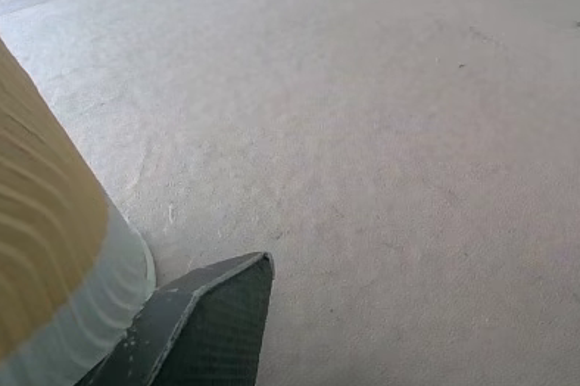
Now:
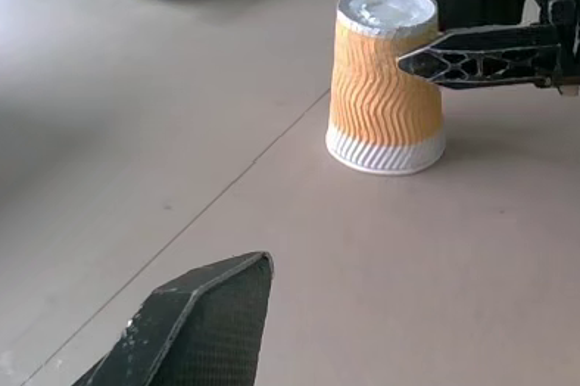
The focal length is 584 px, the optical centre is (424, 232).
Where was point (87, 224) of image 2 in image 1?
out of view
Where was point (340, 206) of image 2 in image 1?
out of view
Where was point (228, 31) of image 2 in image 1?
out of view
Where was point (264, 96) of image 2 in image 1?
out of view
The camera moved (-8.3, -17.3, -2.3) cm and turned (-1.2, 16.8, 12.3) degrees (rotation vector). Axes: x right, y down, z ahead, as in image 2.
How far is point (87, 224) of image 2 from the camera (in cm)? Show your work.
Same point in image 1: out of view, so can't triangulate
Depth by eye ≈ 29.5 cm
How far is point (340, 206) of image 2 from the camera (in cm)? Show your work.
Same point in image 1: out of view, so can't triangulate
Depth by eye ≈ 30.8 cm
